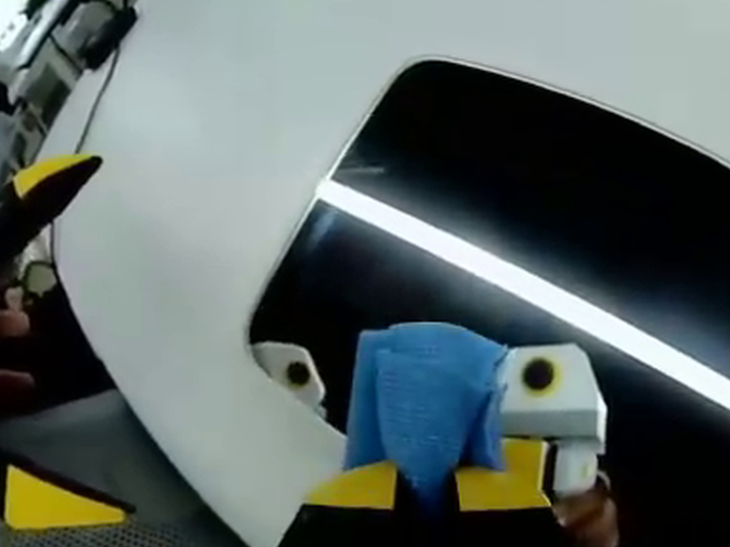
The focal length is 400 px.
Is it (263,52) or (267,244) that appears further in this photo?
(263,52)

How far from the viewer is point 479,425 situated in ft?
0.336

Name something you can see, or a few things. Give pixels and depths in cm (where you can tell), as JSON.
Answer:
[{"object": "cloth", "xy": [425, 399], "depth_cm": 10.2}, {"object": "mirror", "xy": [612, 248]}]

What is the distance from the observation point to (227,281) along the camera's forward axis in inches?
7.56

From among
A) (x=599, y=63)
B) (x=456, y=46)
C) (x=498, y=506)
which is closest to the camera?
(x=498, y=506)

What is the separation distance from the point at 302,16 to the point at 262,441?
25.6 cm

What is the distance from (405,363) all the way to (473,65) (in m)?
0.135

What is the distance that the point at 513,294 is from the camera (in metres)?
0.130

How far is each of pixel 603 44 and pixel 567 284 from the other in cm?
12.2

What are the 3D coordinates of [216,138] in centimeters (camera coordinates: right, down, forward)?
(-9.3, -8.3, 22.7)

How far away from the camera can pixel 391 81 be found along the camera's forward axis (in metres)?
0.175

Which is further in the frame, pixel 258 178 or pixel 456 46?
pixel 258 178

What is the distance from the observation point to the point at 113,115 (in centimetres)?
32.0

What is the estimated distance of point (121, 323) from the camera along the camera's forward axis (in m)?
0.226

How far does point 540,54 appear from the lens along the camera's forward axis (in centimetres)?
15.4

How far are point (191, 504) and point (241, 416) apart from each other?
6.5 cm

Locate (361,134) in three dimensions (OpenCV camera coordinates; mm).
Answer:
(-3, -63, 174)

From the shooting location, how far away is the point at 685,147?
0.114 m
